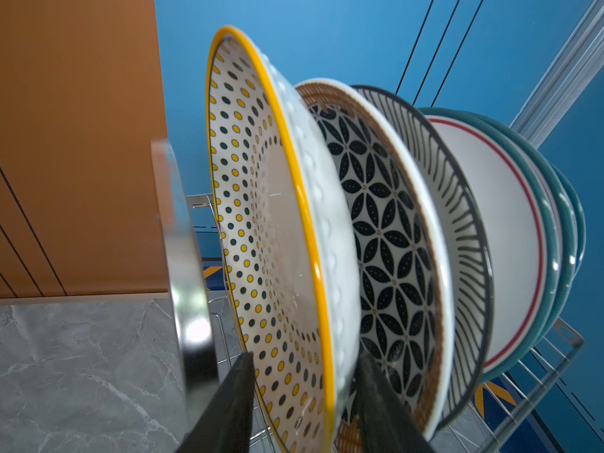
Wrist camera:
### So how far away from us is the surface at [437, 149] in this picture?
3.8 inches.

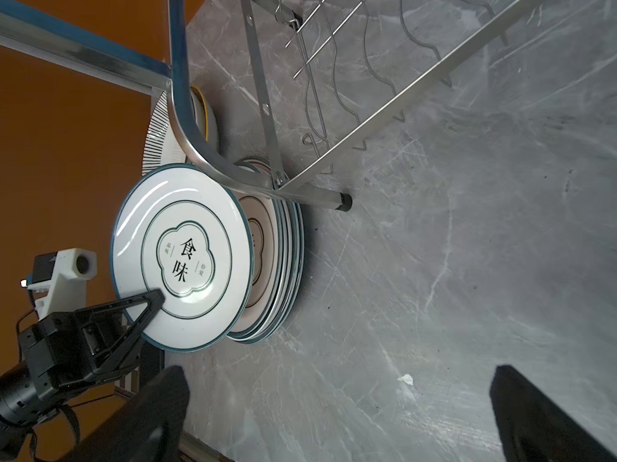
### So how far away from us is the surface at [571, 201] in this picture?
6.3 inches.

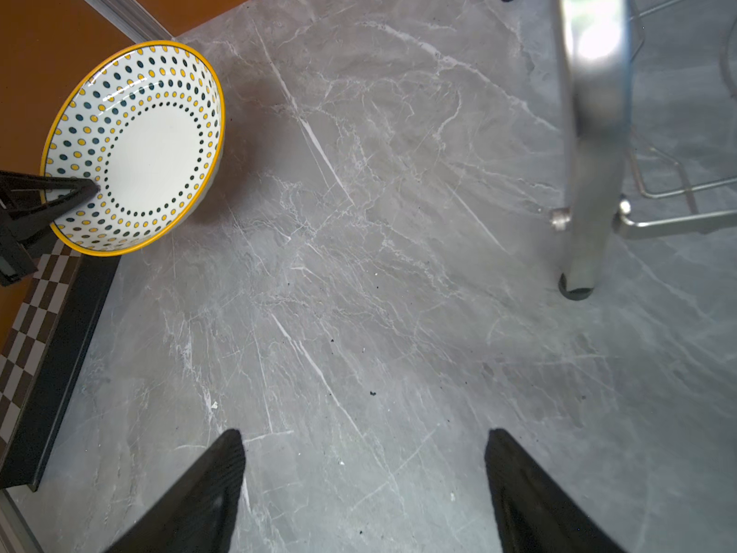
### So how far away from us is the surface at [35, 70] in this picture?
18.4 inches.

